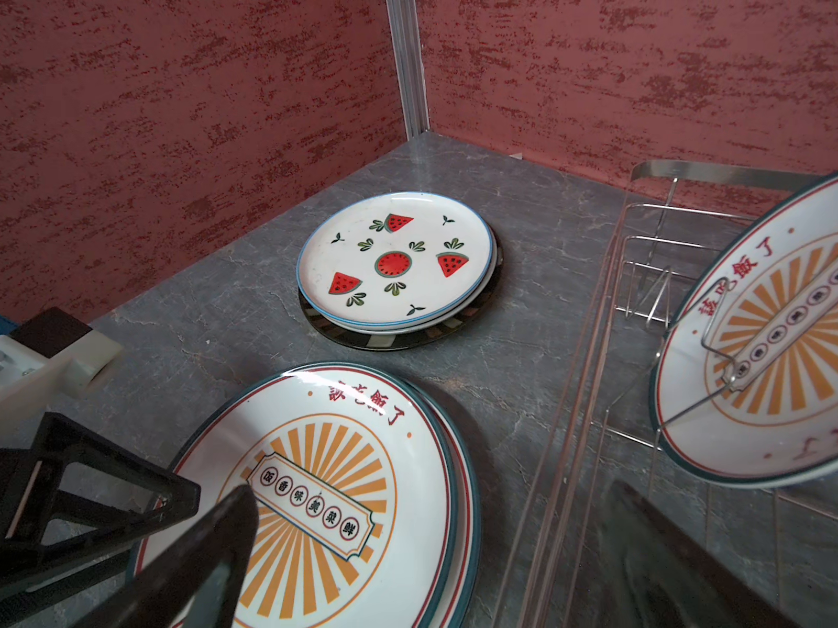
(1) gripper close to the white orange-sunburst plate located at x=837, y=397: should it move right or left to back off?
Solution: left
(2) Up or down: where is the dish rack located at x=826, y=544 in the image relative to the white orange-sunburst plate located at x=837, y=397?
Solution: down
(3) Need to move the gripper away from the dish rack located at x=826, y=544 — which way sideways should it go?
Solution: left
